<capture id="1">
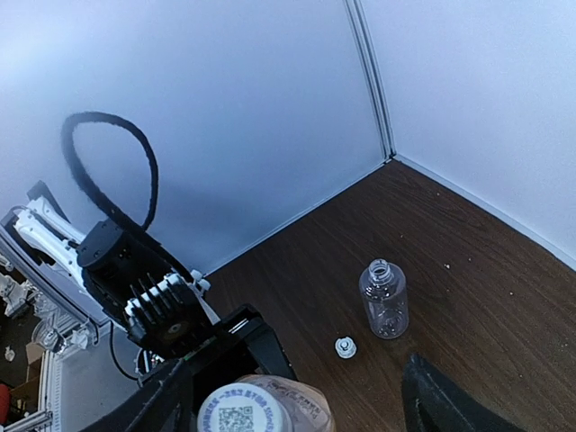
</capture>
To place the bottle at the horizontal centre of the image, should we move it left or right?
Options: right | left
left
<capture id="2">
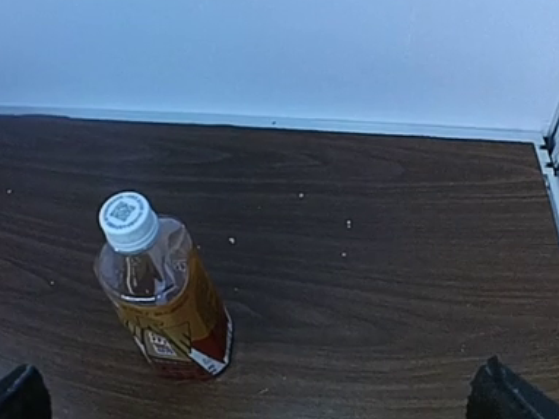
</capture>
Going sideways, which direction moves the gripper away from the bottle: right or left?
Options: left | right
right
